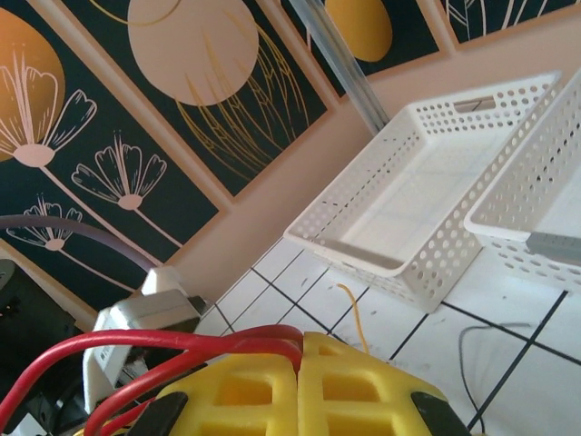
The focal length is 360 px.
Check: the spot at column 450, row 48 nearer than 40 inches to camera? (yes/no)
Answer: Yes.
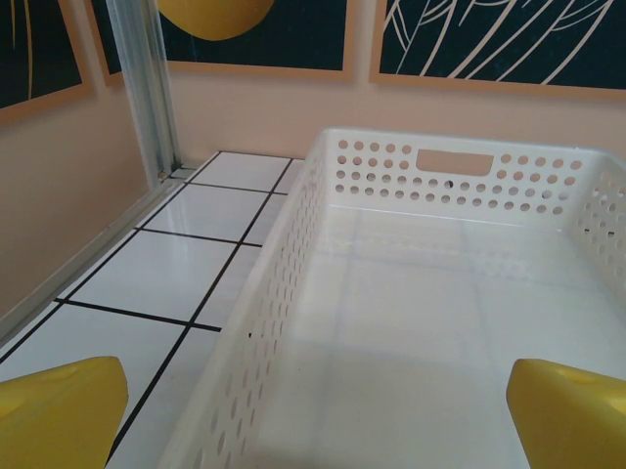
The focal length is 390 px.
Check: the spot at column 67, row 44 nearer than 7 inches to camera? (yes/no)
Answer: No.
